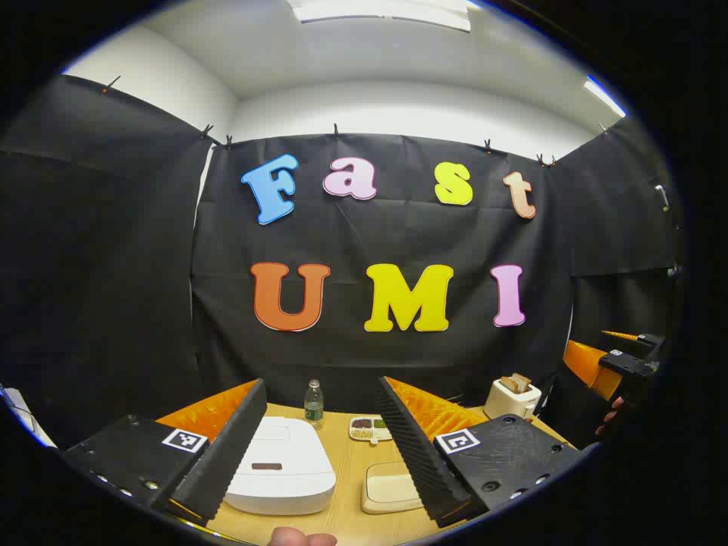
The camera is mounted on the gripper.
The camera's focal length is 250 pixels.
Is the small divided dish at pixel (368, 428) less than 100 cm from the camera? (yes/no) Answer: Yes
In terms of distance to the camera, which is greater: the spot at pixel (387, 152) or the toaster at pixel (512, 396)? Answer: spot at pixel (387, 152)
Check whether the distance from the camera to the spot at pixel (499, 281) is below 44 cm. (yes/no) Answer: No
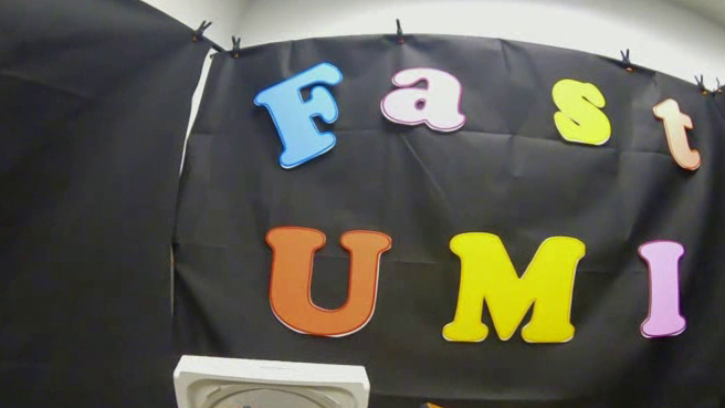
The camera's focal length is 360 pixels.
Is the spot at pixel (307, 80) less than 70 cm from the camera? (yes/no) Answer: No
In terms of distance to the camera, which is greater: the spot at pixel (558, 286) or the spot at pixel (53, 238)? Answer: spot at pixel (558, 286)
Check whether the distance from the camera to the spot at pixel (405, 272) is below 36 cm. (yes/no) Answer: No
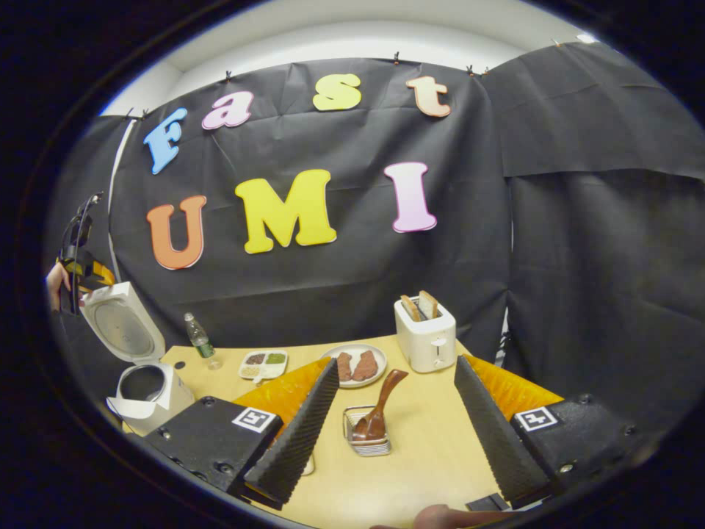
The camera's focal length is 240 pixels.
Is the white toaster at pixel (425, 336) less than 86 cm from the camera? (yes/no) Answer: Yes
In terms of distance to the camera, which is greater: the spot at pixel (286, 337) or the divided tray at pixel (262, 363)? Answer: spot at pixel (286, 337)
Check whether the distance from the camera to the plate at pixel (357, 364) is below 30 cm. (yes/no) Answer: No
